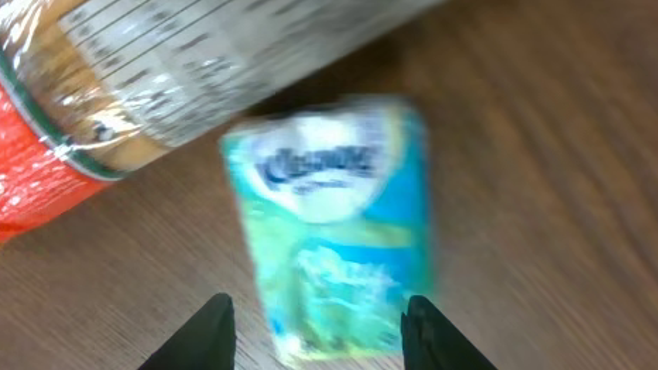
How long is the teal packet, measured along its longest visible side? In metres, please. 0.072
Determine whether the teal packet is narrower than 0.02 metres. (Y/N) N
